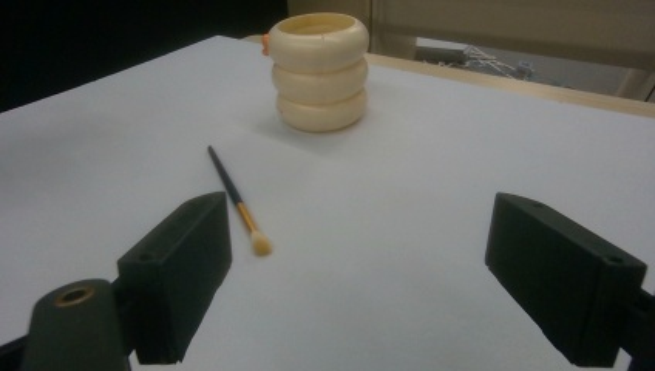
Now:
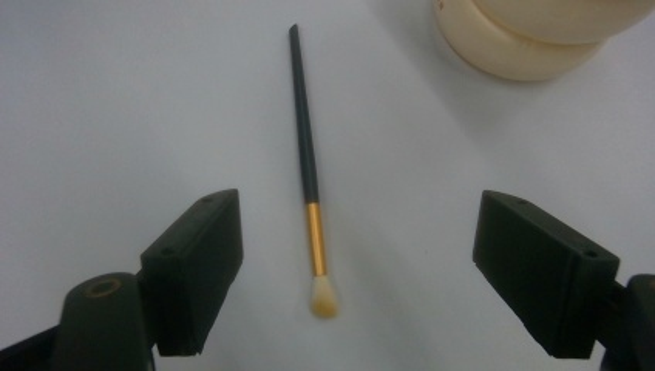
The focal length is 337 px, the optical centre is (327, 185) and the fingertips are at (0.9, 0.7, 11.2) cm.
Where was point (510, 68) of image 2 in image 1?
[326, 122]
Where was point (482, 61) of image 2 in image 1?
[311, 125]
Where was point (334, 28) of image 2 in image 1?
[232, 141]
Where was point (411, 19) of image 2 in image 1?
[272, 126]
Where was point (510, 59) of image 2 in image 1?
[322, 116]
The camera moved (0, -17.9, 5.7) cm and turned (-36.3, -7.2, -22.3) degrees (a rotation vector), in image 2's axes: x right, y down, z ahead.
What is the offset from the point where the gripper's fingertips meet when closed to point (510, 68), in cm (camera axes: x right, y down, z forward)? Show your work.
Same point in image 1: (326, 122)
Lens distortion: small
With the camera's turn undone = (326, 122) rotated by (36.3, 7.2, 22.3) degrees = (468, -153)
Parallax in y = -153 - 68 = -221 px
Pixels from centre = -153 - 185 = -338 px
Depth = (focal length · move down - pixels from centre · move ahead) / parallax = (337 · (-17.9) - (-338) · 5.7) / (-221) = (-6032.3 - (-1926.6)) / (-221) = -4105.7 / (-221) = 18.6 cm
Right of the camera = (x - centre x) · depth / focal length = (510 - 327) · 18.6 / 337 = 10.1 cm
Down from the camera = (y - centre y) · depth / focal length = (68 - 185) · 18.6 / 337 = -6.5 cm
From the fingertips = (right, down, depth) - fingertips = (10.1, -6.5, 18.6) - (0.9, 0.7, 11.2) = (9.2, -7.2, 7.4) cm
Between the fingers? no
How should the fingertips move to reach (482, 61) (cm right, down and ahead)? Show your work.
Same point in image 1: (311, 125)
Lens distortion: small
With the camera's turn undone = (311, 125) rotated by (36.3, 7.2, 22.3) degrees = (445, -155)
Parallax in y = -155 - 61 = -216 px
Pixels from centre = -155 - 185 = -340 px
Depth = (focal length · move down - pixels from centre · move ahead) / parallax = (337 · (-17.9) - (-340) · 5.7) / (-216) = (-6032.3 - (-1938)) / (-216) = -4094.3 / (-216) = 19.0 cm
Right of the camera = (x - centre x) · depth / focal length = (482 - 327) · 19.0 / 337 = 8.7 cm
Down from the camera = (y - centre y) · depth / focal length = (61 - 185) · 19.0 / 337 = -7.0 cm
From the fingertips = (right, down, depth) - fingertips = (8.7, -7.0, 19.0) - (0.9, 0.7, 11.2) = (7.8, -7.7, 7.8) cm
Between the fingers? no
